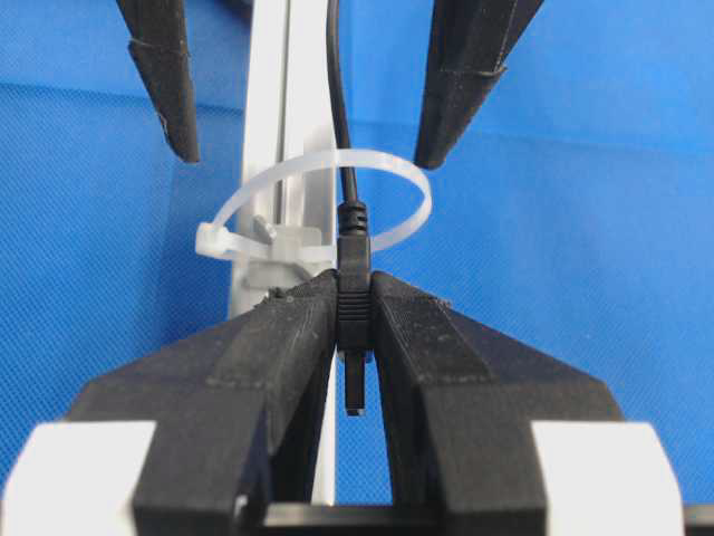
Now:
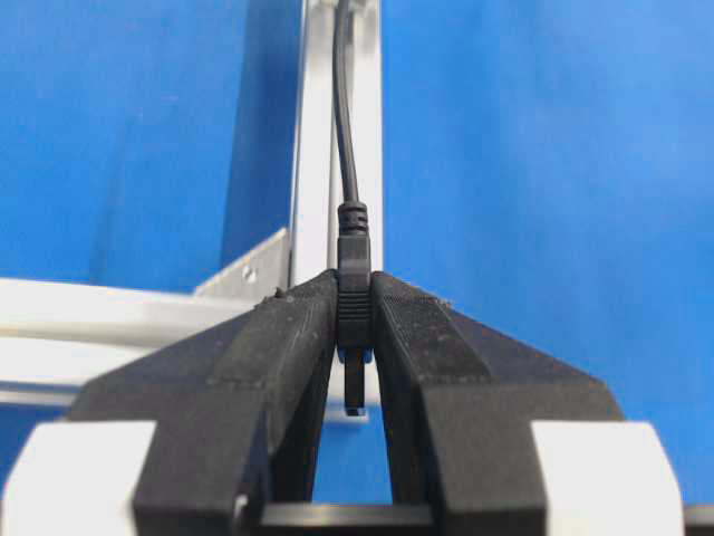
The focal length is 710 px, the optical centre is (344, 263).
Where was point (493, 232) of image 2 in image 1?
out of view
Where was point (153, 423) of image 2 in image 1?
on the gripper
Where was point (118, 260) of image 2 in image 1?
out of view
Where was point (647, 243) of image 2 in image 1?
out of view
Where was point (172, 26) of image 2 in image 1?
[54, 298]
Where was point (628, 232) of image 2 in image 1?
out of view
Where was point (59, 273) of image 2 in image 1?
out of view
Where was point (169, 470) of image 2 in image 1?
on the gripper
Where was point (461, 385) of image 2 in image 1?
on the gripper
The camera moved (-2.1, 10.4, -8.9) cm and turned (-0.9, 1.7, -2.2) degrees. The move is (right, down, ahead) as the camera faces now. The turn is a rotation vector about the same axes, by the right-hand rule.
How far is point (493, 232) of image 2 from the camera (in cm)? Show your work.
Same point in image 1: out of view, so can't triangulate
Depth ≈ 28.2 cm
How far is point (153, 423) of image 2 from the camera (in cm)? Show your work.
Same point in image 1: it moves with the camera, so can't triangulate
Depth ≈ 6.9 cm
